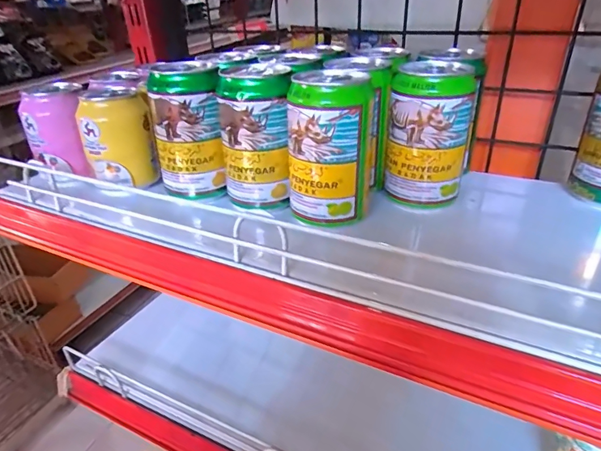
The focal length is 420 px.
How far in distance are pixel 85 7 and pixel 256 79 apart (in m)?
1.55

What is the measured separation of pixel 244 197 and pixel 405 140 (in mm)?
141

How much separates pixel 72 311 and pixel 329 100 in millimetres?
1299

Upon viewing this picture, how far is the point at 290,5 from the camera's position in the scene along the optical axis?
501 millimetres

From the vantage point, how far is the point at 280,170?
1.147ft

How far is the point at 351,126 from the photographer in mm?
299

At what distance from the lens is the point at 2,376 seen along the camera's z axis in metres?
1.15

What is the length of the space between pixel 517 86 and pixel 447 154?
14.0 cm

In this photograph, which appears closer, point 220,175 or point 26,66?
point 220,175

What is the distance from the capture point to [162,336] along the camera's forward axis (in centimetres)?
61.9

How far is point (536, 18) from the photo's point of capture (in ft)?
1.24

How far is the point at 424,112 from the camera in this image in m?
0.32

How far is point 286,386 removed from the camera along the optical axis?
52.1cm

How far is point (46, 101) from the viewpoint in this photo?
400 mm

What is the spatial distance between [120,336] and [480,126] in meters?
0.55

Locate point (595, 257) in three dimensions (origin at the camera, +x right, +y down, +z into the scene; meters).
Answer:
(0.271, 0.029, 0.389)

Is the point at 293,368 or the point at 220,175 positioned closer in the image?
the point at 220,175

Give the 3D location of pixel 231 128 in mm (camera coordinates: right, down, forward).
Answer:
(-54, -77, 335)

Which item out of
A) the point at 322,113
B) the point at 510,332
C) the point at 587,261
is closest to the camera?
the point at 510,332

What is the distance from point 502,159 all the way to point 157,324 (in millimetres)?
507

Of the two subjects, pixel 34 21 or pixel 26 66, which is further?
pixel 34 21

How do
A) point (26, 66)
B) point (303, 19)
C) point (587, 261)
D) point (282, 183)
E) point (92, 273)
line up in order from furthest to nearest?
1. point (92, 273)
2. point (26, 66)
3. point (303, 19)
4. point (587, 261)
5. point (282, 183)

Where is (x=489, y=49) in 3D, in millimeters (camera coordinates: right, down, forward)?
(188, -176, 423)
